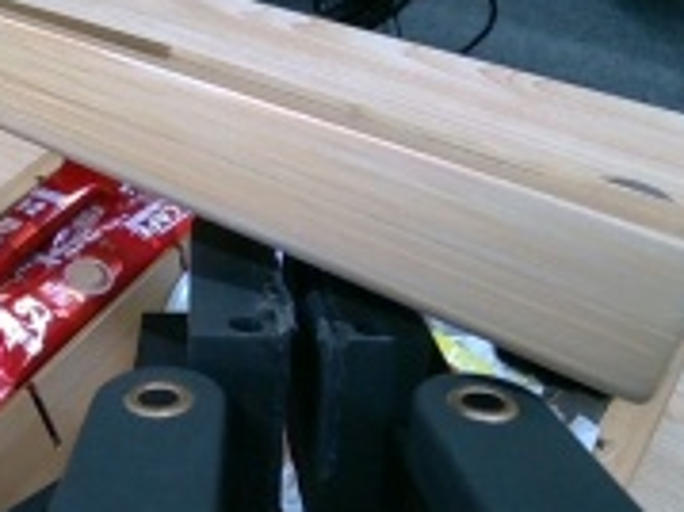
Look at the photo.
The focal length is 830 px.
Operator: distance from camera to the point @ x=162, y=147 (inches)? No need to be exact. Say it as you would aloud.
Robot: three inches
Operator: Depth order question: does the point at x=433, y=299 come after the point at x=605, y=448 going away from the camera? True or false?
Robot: false
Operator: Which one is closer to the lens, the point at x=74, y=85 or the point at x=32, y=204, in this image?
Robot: the point at x=74, y=85
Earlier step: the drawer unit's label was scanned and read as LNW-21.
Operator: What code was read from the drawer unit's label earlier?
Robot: LNW-21
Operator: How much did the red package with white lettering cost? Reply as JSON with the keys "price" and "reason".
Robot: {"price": null, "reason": "The photo does not show what the package cost."}
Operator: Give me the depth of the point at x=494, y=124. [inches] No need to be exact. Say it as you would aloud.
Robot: seventeen inches
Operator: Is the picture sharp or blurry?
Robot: Somewhat blurry and low-resolution
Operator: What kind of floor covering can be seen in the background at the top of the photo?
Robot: Dark, carpet-like flooring
